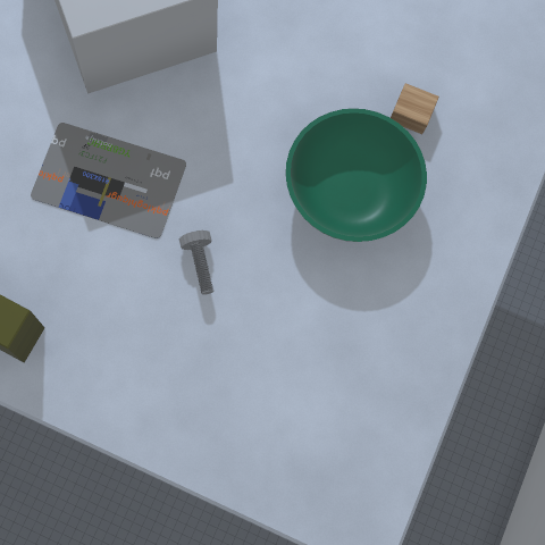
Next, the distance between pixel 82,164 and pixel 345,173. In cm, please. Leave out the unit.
16.5
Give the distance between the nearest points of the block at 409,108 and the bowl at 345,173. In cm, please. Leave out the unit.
1.3
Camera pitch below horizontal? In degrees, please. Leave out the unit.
75
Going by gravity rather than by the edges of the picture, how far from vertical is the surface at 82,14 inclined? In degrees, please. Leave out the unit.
90
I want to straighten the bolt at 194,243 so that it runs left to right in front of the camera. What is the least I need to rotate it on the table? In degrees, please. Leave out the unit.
76
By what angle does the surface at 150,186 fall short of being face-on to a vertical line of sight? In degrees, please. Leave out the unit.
0
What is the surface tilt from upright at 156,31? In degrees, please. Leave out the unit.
0
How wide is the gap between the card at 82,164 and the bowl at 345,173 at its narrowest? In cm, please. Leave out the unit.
6.6
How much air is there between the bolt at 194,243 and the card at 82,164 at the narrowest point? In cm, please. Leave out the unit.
1.4
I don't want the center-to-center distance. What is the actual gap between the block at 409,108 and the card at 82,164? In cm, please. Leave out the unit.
13.2
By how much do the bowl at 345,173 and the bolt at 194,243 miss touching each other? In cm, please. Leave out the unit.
5.3
